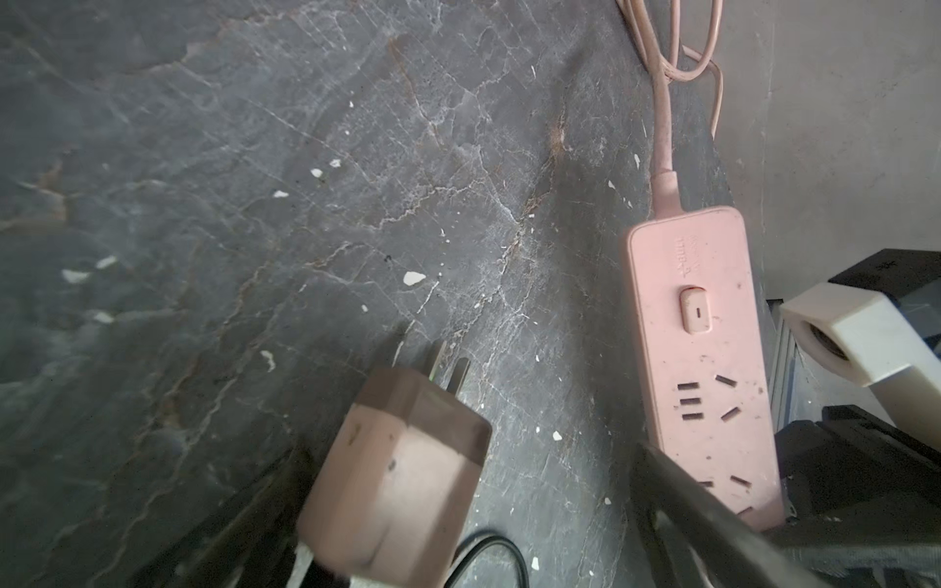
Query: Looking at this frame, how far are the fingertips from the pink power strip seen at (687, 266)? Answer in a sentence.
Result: The gap from the gripper tips to the pink power strip seen at (687, 266) is around 0.11 m.
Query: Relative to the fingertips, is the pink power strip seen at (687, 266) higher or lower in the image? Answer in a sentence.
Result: The pink power strip seen at (687, 266) is higher in the image.
